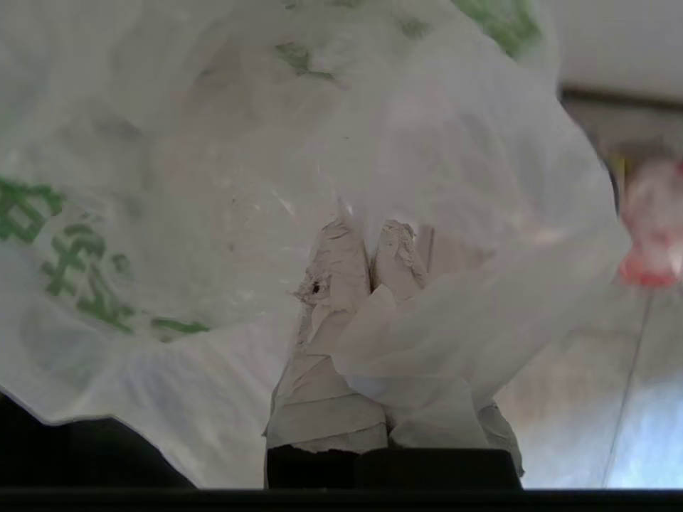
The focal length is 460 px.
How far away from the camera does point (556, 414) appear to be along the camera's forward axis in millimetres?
823

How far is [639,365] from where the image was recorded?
2.742 ft

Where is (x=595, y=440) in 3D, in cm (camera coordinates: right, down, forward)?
(47.0, 34.2, 85.7)

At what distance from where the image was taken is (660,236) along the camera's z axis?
2.139 feet

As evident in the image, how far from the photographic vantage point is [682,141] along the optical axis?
29.33 inches

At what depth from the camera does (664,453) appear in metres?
0.897

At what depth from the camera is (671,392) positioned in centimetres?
86.7

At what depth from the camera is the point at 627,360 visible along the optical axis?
0.827m

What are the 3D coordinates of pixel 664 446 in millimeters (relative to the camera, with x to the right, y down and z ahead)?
(620, 366, 893)

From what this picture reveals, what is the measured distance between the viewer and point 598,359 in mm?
812

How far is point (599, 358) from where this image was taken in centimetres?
81.2

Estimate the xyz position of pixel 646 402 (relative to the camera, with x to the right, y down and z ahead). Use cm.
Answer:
(56.4, 27.1, 86.0)
